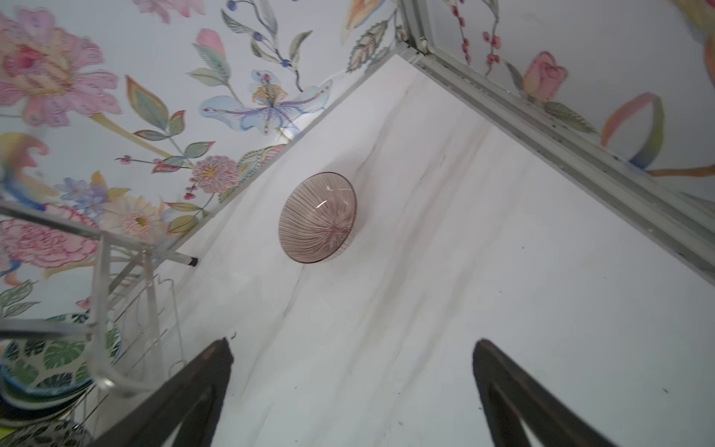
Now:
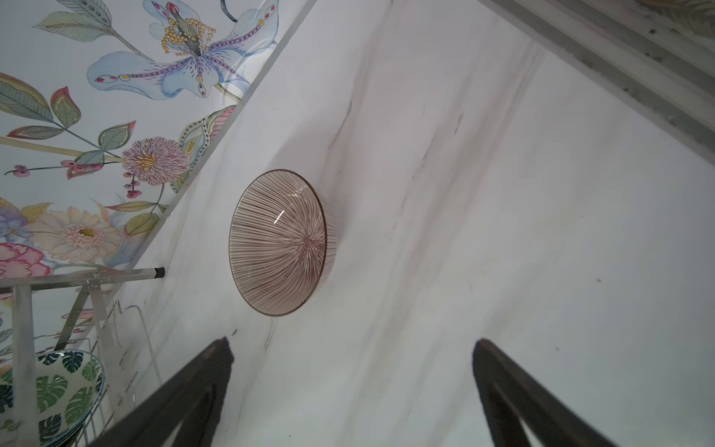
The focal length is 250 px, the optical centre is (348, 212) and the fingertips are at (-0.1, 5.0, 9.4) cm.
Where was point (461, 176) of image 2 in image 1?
[444, 190]
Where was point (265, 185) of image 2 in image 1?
[313, 184]
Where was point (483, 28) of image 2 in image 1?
[458, 112]
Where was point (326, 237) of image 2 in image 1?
[352, 223]
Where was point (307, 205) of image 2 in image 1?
[338, 204]
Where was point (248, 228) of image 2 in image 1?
[294, 213]
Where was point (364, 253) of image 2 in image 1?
[375, 239]
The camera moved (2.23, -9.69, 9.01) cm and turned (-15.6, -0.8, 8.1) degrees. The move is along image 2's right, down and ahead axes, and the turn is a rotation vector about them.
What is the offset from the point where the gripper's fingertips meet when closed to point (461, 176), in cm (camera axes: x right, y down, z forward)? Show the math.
Same point in image 1: (444, 190)
Lens distortion: small
Without the rotation = (444, 190) rotated by (15.6, 0.8, -8.1) degrees = (446, 103)
Disparity in y = 103 - 176 = -73 px
Pixels from centre = 103 - 212 = -109 px
Depth = (focal length * move down - pixels from centre * move ahead) / disparity = (250 * (-9.69) - (-109) * 9.01) / (-73) = (-2422.5 - (-982.09)) / (-73) = -1440.41 / (-73) = 19.7 cm
Right of the camera ~ 8.9 cm
Down from the camera ~ -2.6 cm
From the fingertips = (right, down, depth) - fingertips = (8.9, -2.6, 19.7) - (-0.1, 5.0, 9.4) = (9.0, -7.6, 10.3) cm
Is that point where the fingertips would close? no
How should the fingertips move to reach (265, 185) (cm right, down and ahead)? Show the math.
Same point in image 1: (313, 184)
Lens distortion: small
Without the rotation = (313, 184) rotated by (15.6, 0.8, -8.1) degrees = (305, 117)
Disparity in y = 117 - 185 = -68 px
Pixels from centre = 117 - 212 = -95 px
Depth = (focal length * move down - pixels from centre * move ahead) / disparity = (250 * (-9.69) - (-95) * 9.01) / (-68) = (-2422.5 - (-855.95)) / (-68) = -1566.55 / (-68) = 23.0 cm
Right of the camera ~ -7.6 cm
Down from the camera ~ -2.3 cm
From the fingertips = (right, down, depth) - fingertips = (-7.6, -2.3, 23.0) - (-0.1, 5.0, 9.4) = (-7.5, -7.3, 13.6) cm
Is that point where the fingertips would close? no
